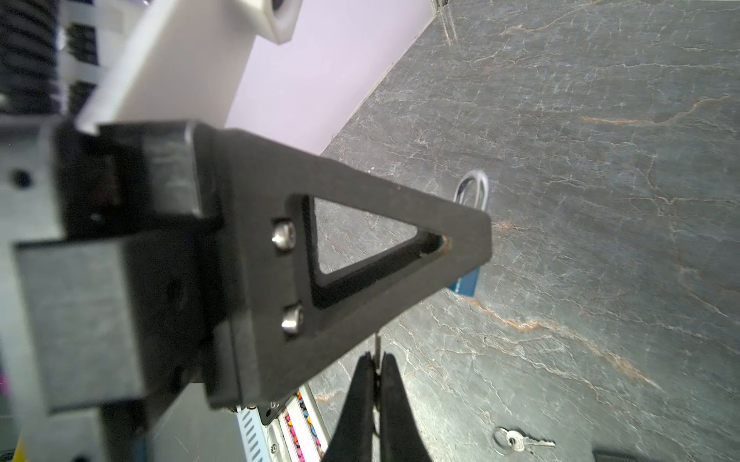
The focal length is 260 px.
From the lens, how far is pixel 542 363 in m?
0.262

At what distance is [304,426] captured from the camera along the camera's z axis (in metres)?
0.359

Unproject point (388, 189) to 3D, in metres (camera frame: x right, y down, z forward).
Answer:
(0.004, -0.009, 0.075)

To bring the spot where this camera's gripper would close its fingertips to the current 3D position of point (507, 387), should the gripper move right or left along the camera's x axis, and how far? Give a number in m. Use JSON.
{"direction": "right", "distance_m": 0.139}

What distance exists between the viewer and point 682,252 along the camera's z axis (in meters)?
0.244

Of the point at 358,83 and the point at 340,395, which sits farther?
the point at 358,83

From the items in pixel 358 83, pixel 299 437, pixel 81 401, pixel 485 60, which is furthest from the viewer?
pixel 358 83

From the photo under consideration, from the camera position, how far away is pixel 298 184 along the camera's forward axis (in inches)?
2.58

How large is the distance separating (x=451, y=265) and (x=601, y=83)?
1.400 ft

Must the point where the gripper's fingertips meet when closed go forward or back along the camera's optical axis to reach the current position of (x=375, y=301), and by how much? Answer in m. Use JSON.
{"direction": "back", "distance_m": 0.017}

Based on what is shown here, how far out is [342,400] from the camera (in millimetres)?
74

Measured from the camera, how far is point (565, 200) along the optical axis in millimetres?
311

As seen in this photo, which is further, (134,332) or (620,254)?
(620,254)

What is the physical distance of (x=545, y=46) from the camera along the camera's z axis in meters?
0.414

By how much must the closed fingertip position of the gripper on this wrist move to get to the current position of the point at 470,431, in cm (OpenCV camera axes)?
(10.1, 15.2, 17.4)

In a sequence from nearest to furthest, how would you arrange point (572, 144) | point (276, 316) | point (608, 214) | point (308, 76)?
point (276, 316) → point (608, 214) → point (572, 144) → point (308, 76)

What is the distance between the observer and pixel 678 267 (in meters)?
0.242

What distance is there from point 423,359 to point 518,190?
237mm

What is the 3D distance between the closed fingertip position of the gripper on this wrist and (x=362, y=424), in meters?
0.032

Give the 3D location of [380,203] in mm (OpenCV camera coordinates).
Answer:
(2, -5, 75)

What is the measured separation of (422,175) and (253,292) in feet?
1.292

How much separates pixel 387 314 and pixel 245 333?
3.9 centimetres

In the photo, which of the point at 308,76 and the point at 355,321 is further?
the point at 308,76

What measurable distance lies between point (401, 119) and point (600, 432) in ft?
1.590

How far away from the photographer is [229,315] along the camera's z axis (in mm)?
64

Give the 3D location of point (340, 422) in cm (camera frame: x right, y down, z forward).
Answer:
(-0.8, 4.7, 6.5)

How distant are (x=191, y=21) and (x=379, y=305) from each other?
0.301ft
